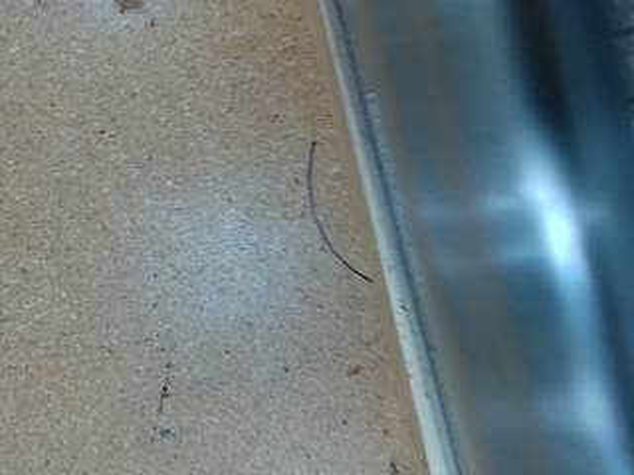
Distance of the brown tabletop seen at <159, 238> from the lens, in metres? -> 0.293
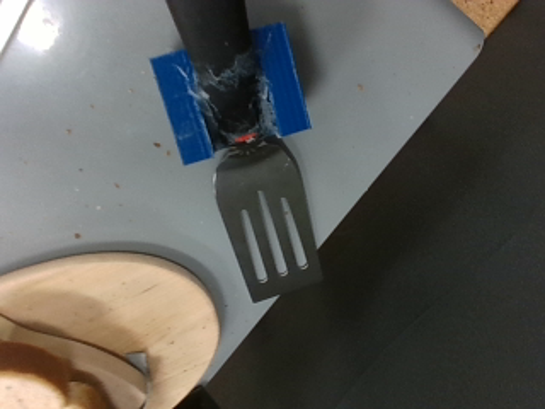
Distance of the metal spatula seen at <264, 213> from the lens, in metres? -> 0.265
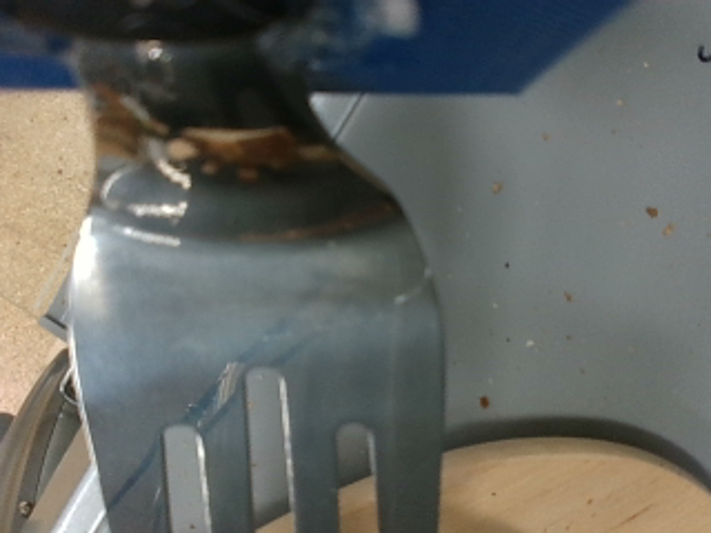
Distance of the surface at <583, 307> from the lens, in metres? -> 0.163
